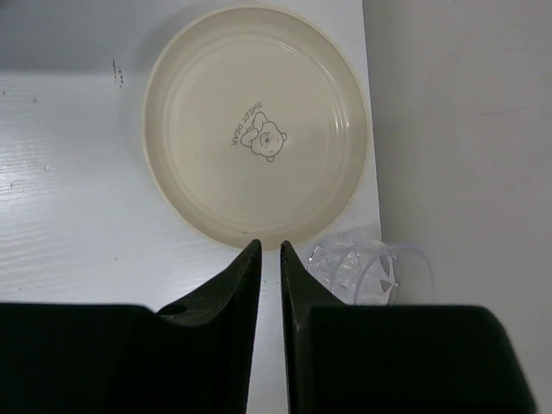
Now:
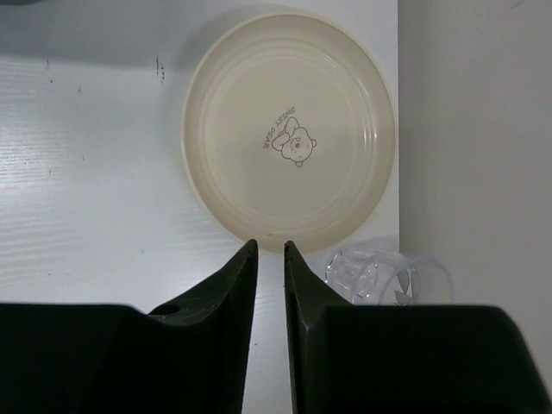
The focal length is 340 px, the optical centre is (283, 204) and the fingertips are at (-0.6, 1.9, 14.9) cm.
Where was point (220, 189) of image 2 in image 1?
[190, 190]
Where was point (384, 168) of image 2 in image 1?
[358, 157]
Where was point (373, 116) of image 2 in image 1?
[343, 105]
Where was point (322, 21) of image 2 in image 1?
[281, 12]
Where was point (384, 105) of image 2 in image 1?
[353, 93]
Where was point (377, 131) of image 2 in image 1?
[349, 120]
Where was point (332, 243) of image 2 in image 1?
[310, 236]
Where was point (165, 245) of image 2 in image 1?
[138, 251]
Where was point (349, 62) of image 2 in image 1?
[314, 52]
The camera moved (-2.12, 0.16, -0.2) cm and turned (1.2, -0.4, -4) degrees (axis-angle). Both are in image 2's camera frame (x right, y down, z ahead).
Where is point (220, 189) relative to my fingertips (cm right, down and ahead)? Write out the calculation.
In image 1: (190, 190)
Lens distortion: small
Without the rotation = (190, 190) rotated by (-1.2, 0.4, 4) degrees = (194, 191)
Shift in x = 194 - 220 = -26 px
Pixels from centre = 194 - 283 = -89 px
Depth = (focal length × move right - pixels from centre × move ahead) / shift = (340 × (-2.12) - (-89) × (-0.2)) / (-26) = (-720.8 - 17.8) / (-26) = -738.6 / (-26) = 28.4 cm
Right of the camera = (x - centre x) × depth / focal length = (220 - 283) × 28.4 / 340 = -5.3 cm
Down from the camera = (y - centre y) × depth / focal length = (189 - 204) × 28.4 / 340 = -1.3 cm
Offset = (right, down, depth) - fingertips = (-5.3, -1.3, 28.4) - (-0.6, 1.9, 14.9) = (-4.7, -3.2, 13.5) cm
Between the fingers? no
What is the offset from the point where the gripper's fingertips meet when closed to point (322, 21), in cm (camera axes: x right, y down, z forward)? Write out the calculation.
In image 1: (281, 12)
Lens distortion: small
Without the rotation = (281, 12) rotated by (-1.2, 0.4, 4) degrees = (296, 22)
Shift in x = 296 - 322 = -26 px
Pixels from centre = 296 - 283 = 13 px
Depth = (focal length × move right - pixels from centre × move ahead) / shift = (340 × (-2.12) - 13 × (-0.2)) / (-26) = (-720.8 - (-2.6)) / (-26) = -718.2 / (-26) = 27.6 cm
Right of the camera ≈ 3.2 cm
Down from the camera ≈ -15.1 cm
Offset = (right, down, depth) - fingertips = (3.2, -15.1, 27.6) - (-0.6, 1.9, 14.9) = (3.8, -17.0, 12.7) cm
Between the fingers? no
